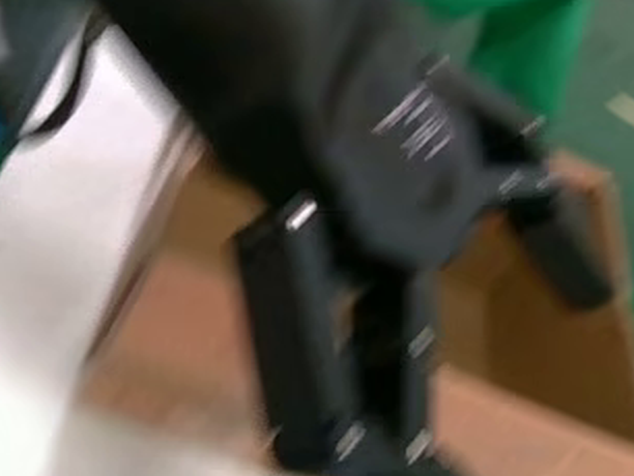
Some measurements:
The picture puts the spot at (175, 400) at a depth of 0.466 m.
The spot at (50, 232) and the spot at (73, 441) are 0.153 m apart.
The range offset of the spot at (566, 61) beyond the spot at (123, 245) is 0.884 m.
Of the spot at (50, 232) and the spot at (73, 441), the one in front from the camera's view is the spot at (73, 441).
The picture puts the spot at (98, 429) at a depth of 0.495 m.
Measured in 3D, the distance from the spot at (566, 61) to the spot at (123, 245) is 1.110 m.
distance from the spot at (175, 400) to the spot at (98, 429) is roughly 0.064 m
